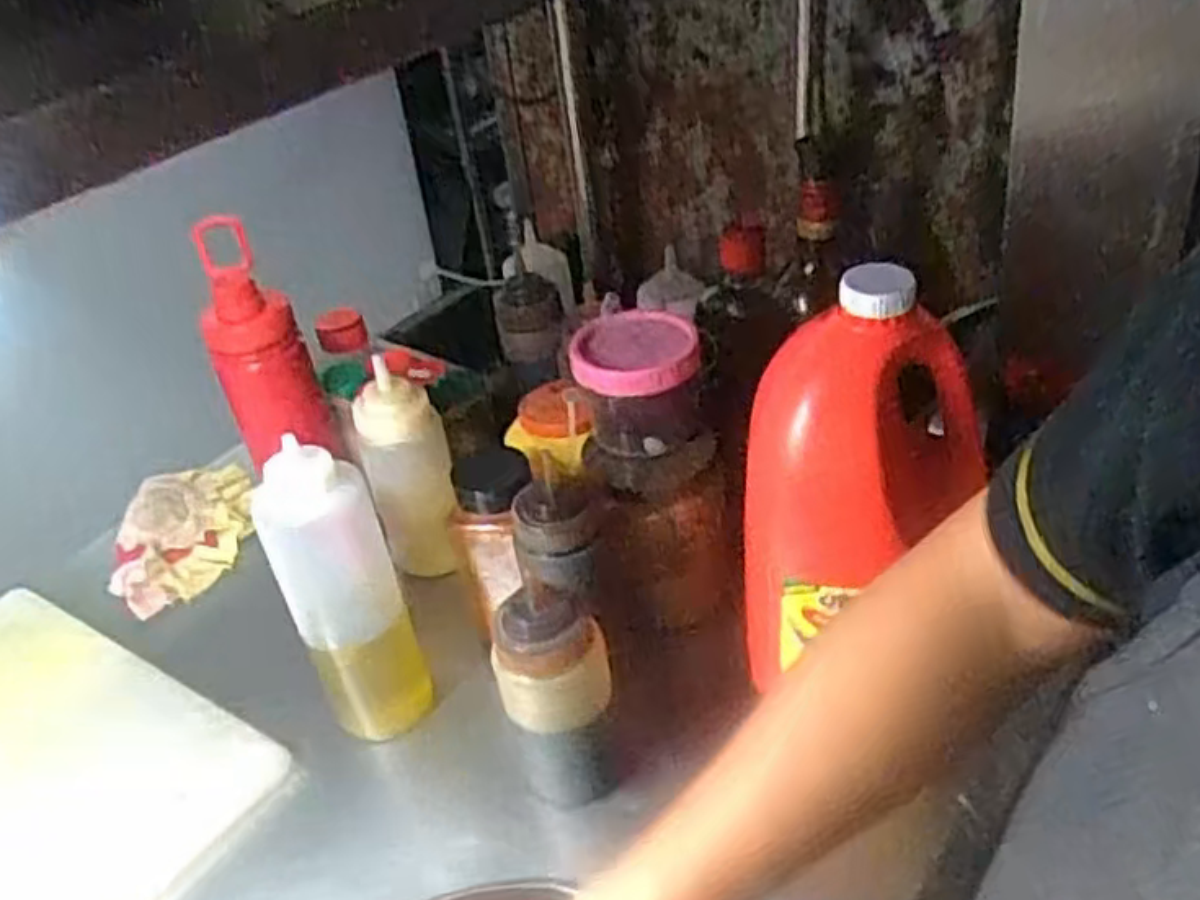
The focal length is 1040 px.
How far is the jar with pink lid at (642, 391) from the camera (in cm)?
72.7
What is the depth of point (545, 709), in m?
0.61
